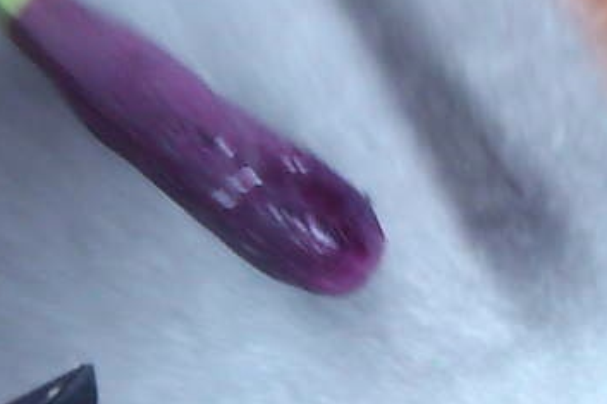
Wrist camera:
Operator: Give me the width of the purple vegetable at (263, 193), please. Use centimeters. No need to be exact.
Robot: 4 centimeters
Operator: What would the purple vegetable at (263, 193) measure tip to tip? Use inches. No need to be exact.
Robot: 6 inches
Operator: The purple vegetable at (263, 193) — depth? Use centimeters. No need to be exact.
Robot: 25 centimeters
